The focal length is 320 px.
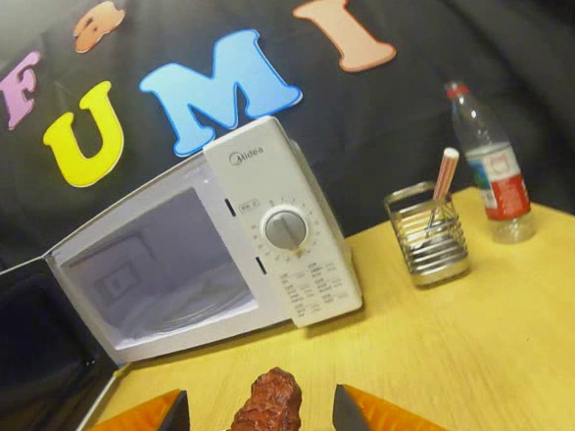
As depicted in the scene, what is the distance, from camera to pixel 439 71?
25.48 inches

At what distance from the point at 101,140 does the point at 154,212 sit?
0.612 metres

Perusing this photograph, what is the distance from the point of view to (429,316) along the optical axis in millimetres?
256

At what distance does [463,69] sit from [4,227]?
1.484 meters

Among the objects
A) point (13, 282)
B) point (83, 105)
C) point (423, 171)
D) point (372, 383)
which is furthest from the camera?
point (83, 105)

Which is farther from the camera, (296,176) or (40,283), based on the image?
(40,283)

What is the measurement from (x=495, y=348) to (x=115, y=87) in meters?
1.006

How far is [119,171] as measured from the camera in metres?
0.776

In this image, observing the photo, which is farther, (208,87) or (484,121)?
(208,87)

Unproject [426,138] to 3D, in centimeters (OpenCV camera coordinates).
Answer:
(31.8, -21.3, 67.5)

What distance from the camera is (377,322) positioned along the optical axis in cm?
28.6

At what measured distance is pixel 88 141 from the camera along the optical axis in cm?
77.7

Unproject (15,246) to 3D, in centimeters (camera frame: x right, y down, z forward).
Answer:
(-93.0, 7.3, 81.1)

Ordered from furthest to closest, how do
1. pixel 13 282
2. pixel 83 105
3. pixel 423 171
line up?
1. pixel 83 105
2. pixel 423 171
3. pixel 13 282

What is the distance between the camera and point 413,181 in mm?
688

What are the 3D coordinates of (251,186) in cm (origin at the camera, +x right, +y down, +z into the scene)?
(-3.3, -3.1, 29.7)

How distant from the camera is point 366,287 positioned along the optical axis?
37.4cm

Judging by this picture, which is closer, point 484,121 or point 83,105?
point 484,121

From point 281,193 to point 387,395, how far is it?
21.3cm

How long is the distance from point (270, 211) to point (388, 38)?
27.15 inches

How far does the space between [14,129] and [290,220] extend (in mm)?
1148

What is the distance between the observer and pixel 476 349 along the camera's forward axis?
7.33 inches

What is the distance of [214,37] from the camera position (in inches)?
28.13
